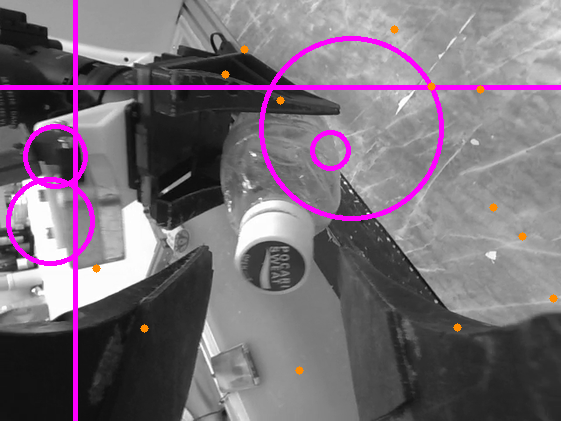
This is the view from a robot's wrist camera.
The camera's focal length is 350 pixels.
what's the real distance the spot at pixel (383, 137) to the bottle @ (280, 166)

24.0cm

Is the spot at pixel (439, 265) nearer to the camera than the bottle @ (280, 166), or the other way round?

the bottle @ (280, 166)

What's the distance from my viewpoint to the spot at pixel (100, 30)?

66.4cm

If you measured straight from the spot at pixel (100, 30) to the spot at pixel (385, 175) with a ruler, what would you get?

62.8cm

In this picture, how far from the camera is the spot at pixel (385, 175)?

39.6cm

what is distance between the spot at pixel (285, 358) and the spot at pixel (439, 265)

32.3cm

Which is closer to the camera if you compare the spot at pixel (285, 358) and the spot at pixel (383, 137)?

the spot at pixel (383, 137)

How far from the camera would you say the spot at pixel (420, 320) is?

6.9cm

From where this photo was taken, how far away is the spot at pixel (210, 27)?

63.2cm

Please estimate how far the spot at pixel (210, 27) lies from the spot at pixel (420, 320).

68.8cm

